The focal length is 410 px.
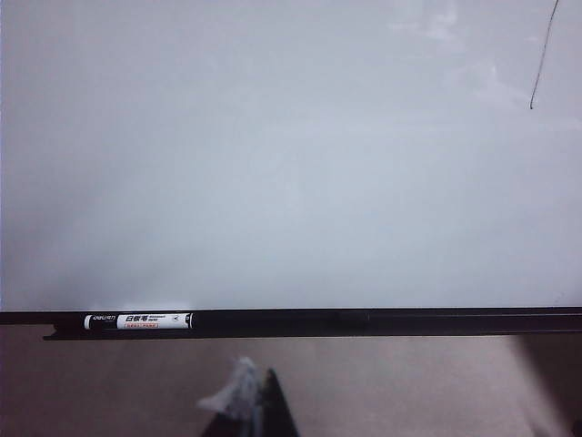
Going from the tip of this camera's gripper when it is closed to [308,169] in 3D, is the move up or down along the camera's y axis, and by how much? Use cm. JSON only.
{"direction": "up", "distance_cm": 8.5}

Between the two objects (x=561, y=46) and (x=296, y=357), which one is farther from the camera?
(x=296, y=357)

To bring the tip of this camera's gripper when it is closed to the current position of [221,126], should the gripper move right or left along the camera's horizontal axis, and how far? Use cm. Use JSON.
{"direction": "left", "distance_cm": 6.0}

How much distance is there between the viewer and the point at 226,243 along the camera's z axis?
0.420 m

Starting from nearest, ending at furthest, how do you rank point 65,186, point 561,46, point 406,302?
point 561,46 < point 65,186 < point 406,302

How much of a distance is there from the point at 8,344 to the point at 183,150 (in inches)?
10.47

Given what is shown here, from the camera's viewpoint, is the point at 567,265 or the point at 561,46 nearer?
the point at 561,46

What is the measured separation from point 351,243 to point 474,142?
5.82 inches

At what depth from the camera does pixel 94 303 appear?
1.474ft

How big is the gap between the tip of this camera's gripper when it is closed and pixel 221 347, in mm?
347

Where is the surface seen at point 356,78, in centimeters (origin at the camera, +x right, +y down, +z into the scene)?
(4.8, -11.9, 34.9)

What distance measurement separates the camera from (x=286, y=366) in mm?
413

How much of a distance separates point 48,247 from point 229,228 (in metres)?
0.185

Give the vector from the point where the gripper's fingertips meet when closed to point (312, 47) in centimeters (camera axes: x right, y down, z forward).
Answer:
(2.0, -17.8, 24.4)

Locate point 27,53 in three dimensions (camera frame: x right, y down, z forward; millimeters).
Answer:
(-225, -138, 343)

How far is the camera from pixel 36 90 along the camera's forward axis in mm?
356

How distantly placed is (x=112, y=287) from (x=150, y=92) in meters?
0.213

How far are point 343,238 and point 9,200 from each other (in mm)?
326

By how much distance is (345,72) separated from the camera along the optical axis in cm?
34.7

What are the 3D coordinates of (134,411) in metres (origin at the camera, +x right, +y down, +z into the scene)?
(-0.151, 0.176, 0.380)

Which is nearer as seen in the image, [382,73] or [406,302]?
[382,73]

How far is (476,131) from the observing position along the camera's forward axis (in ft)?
1.207

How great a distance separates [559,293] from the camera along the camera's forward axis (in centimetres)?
44.7

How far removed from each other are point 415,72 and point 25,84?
33.1 cm

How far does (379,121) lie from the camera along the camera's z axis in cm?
36.5

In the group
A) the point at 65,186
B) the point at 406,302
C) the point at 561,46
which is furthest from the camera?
the point at 406,302

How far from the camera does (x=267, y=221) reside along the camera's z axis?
40.9 centimetres
